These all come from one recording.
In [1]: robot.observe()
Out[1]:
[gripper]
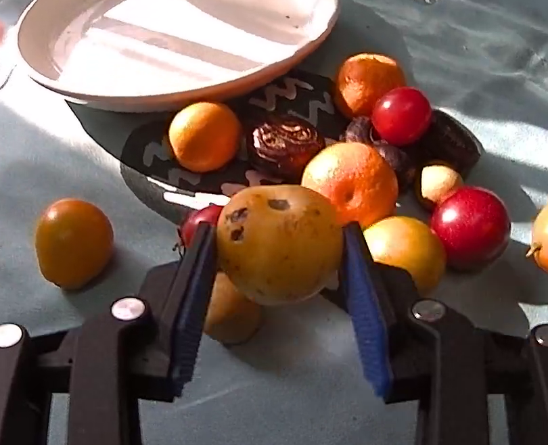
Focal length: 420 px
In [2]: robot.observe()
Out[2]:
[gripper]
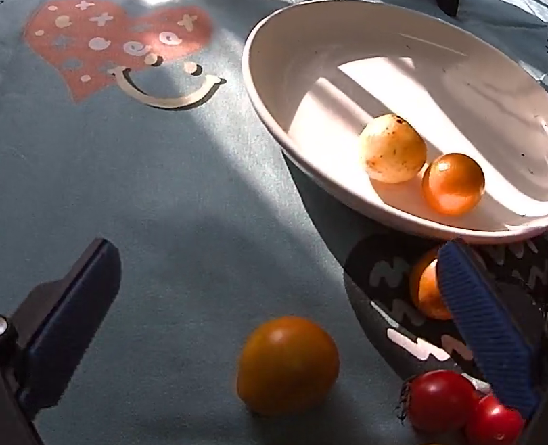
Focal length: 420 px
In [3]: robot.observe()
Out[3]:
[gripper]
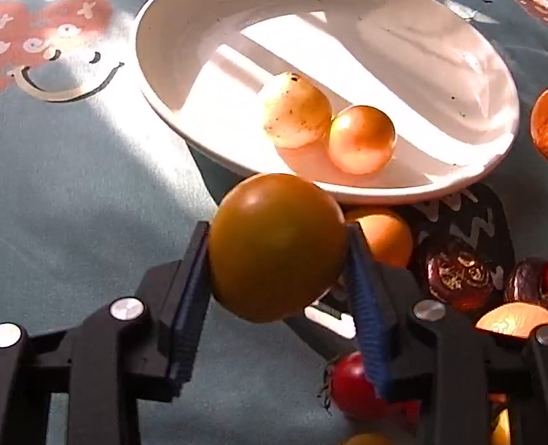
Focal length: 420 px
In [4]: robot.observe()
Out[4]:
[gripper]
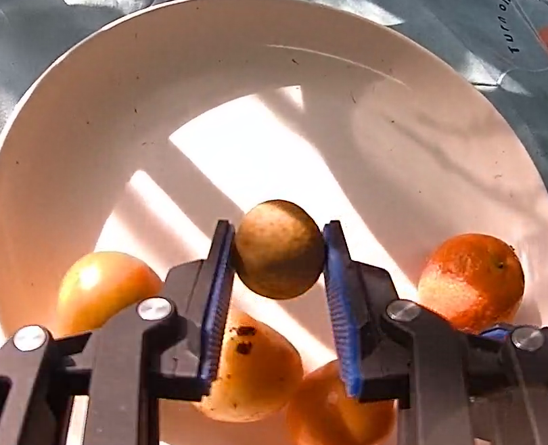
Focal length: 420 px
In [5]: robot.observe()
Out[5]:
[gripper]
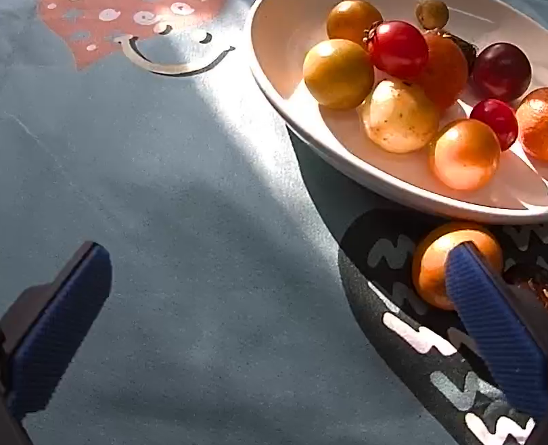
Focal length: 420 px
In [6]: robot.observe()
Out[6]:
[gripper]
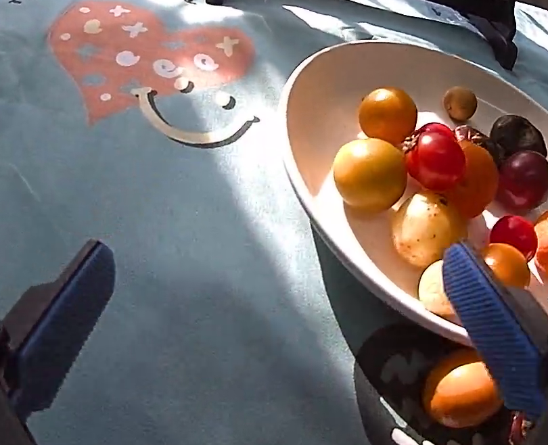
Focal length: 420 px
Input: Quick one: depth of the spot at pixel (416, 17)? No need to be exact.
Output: roughly 43 centimeters
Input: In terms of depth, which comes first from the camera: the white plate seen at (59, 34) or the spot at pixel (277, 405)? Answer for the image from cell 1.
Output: the spot at pixel (277, 405)
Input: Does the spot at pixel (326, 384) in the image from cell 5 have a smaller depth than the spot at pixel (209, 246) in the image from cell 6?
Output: yes
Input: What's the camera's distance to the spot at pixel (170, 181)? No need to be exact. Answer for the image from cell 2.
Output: roughly 22 centimeters
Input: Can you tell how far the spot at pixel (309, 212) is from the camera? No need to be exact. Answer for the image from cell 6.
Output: roughly 18 centimeters
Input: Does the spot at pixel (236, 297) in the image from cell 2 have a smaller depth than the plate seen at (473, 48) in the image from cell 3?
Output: yes
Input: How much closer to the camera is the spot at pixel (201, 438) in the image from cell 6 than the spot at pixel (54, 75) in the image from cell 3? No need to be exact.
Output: 9 centimeters
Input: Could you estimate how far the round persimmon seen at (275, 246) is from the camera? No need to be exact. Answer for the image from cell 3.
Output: roughly 10 centimeters
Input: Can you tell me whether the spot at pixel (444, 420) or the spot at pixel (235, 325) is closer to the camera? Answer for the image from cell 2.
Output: the spot at pixel (444, 420)
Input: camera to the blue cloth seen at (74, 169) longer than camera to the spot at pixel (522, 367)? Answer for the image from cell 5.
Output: yes
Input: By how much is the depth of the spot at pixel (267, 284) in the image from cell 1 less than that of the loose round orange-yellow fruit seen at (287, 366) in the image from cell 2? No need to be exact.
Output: 3 centimeters
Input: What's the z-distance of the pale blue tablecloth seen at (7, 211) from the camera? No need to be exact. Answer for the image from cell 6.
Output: roughly 18 centimeters
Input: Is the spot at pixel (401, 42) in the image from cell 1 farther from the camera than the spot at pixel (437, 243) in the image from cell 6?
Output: yes
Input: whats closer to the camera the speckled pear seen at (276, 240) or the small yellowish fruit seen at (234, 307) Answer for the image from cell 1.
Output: the speckled pear
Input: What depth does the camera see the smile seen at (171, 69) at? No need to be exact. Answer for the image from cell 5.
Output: roughly 24 centimeters
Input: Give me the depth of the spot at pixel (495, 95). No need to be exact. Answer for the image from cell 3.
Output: roughly 24 centimeters
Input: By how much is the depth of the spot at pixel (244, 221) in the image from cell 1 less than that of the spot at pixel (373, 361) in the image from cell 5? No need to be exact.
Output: 4 centimeters
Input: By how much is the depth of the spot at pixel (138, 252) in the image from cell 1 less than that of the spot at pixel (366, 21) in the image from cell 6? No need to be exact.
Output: 18 centimeters
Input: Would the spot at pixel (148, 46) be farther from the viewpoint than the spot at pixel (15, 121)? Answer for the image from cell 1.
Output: yes
